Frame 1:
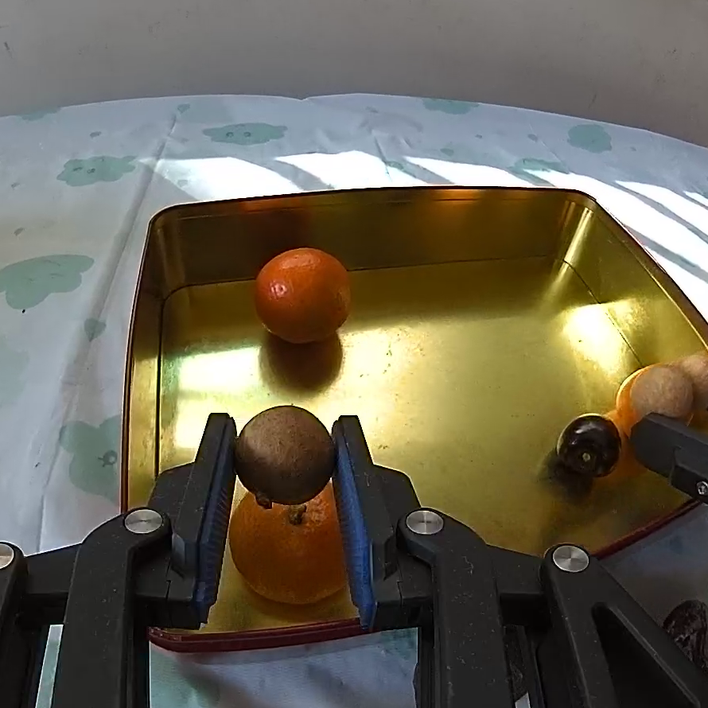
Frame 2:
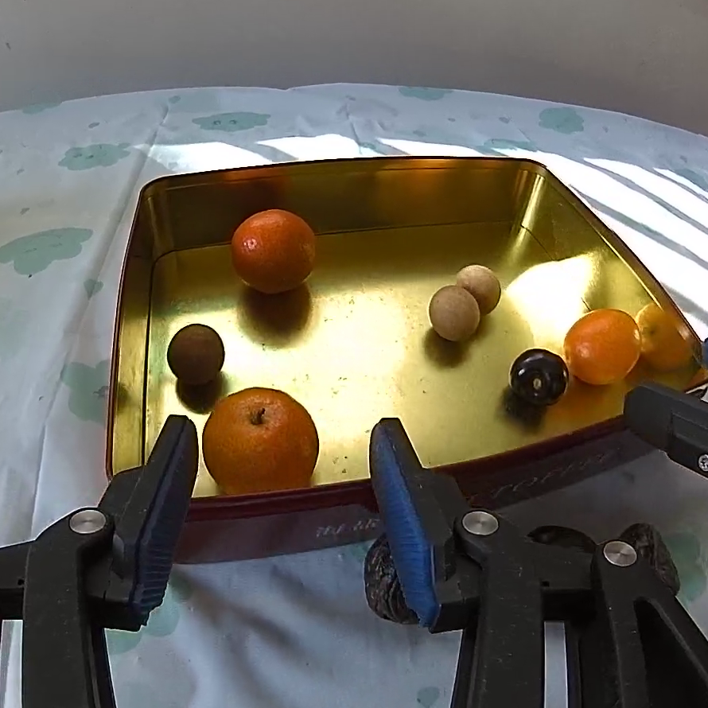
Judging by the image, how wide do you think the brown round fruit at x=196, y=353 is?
2.4 centimetres.
